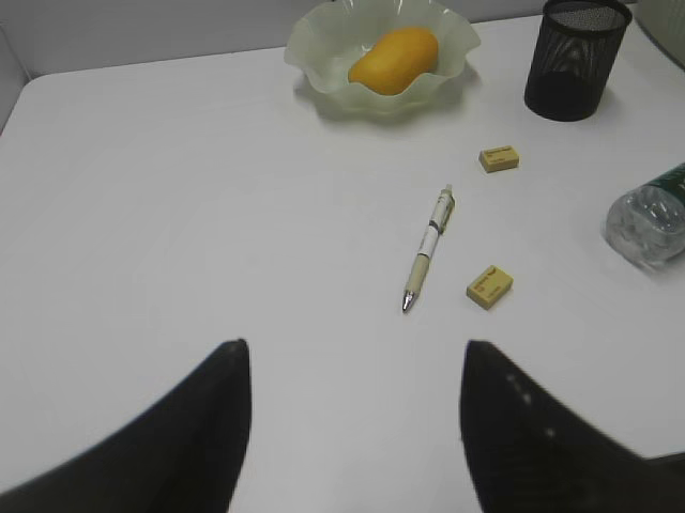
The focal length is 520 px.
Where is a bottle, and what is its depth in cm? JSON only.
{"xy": [645, 219], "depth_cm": 38.7}
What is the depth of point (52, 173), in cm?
51.8
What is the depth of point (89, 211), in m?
0.48
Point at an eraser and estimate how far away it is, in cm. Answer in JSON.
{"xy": [490, 285], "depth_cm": 39.4}
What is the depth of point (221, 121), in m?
0.57
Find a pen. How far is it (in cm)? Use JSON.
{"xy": [443, 208], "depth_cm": 45.7}
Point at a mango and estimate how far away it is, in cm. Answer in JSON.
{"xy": [405, 52], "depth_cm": 54.9}
